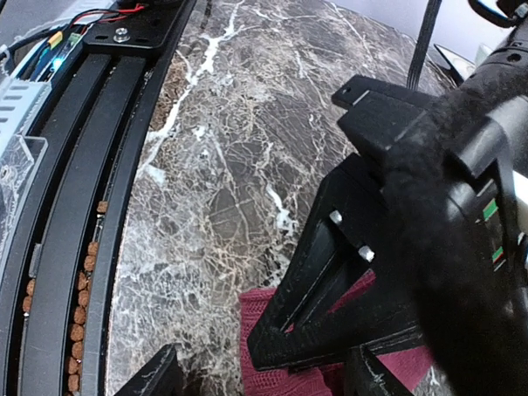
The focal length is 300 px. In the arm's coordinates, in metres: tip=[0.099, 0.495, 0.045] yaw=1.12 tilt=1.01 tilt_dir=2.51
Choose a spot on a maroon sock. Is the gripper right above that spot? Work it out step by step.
Maroon sock: at (290, 387)
Where the gripper would land: (261, 361)
Error right in the image ≈ 0.014 m
Error up in the image ≈ -0.011 m
Image right, in the arm's axes = (cos(yaw), sin(yaw)) = (cos(1.12), sin(1.12)) = (0.436, 0.900)
Image up, in the arm's axes = (-sin(yaw), cos(yaw)) = (-0.900, 0.436)
Move = error right × image right + error up × image up = 0.014 × (0.436, 0.900) + (-0.011) × (-0.900, 0.436) = (0.016, 0.008) m
New position = tip + move = (0.099, 0.495) + (0.016, 0.008) = (0.115, 0.503) m
Distance to move = √(0.016² + 0.008²) = 0.018 m
Lined up (within 0.02 m)? 0.018 < 0.02, so yes
